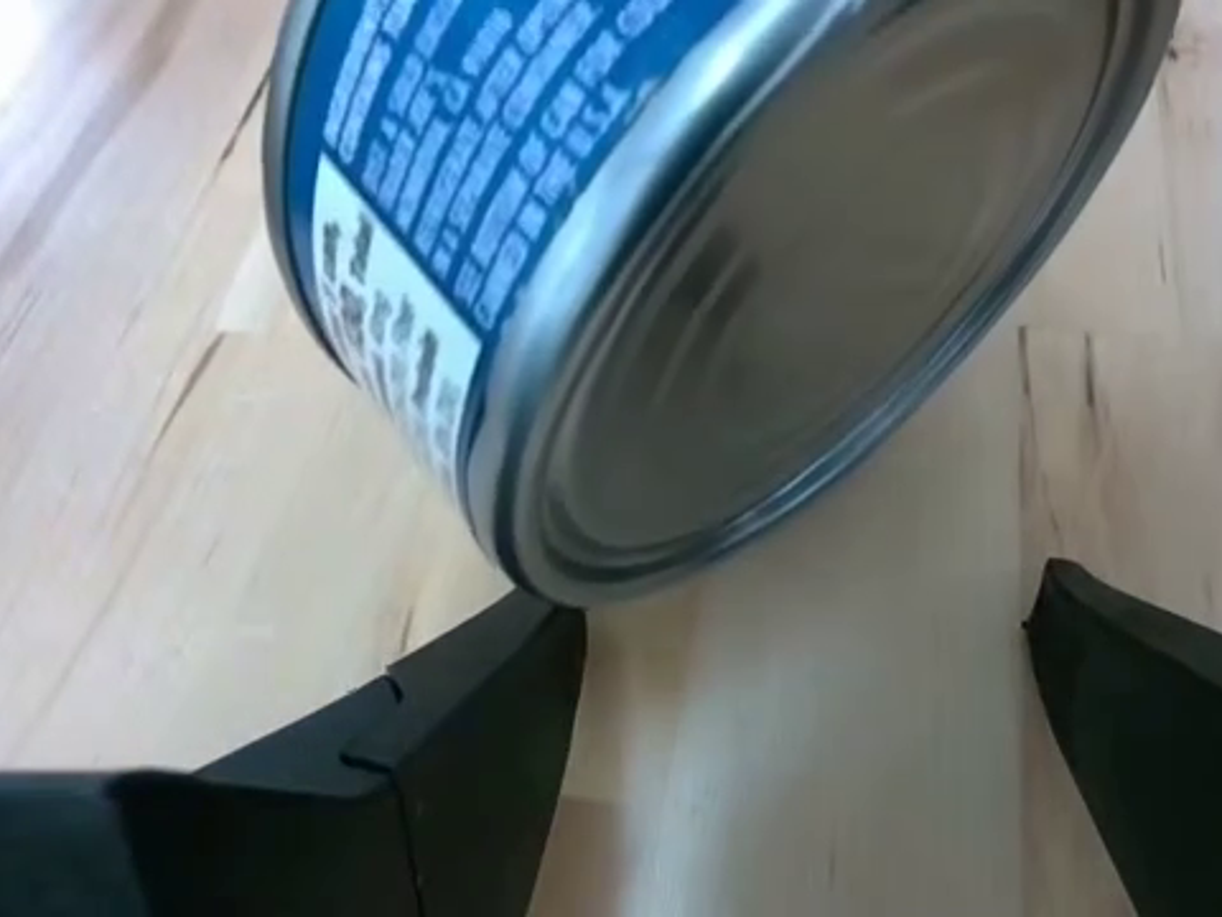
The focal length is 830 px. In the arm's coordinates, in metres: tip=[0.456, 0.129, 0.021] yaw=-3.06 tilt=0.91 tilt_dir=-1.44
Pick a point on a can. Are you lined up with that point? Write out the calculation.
Can: at (668, 220)
Where the gripper would land, going straight down: (807, 610)
Error right in the picture ≈ -0.009 m
Error up in the picture ≈ 0.000 m
Picture right, in the arm's axes = (cos(yaw), sin(yaw)) = (cos(-3.06), sin(-3.06)) = (-0.997, -0.082)
Picture up, in the arm's axes = (-sin(yaw), cos(yaw)) = (0.082, -0.997)
Move = error right × picture right + error up × picture up = -0.009 × (-0.997, -0.082) + 0.000 × (0.082, -0.997) = (0.009, 0.001) m
New position = tip + move = (0.456, 0.129) + (0.009, 0.001) = (0.465, 0.130) m
Distance to move = √(0.009² + 0.001²) = 0.009 m
Lined up (within 0.02 m)? 0.009 < 0.02, so yes
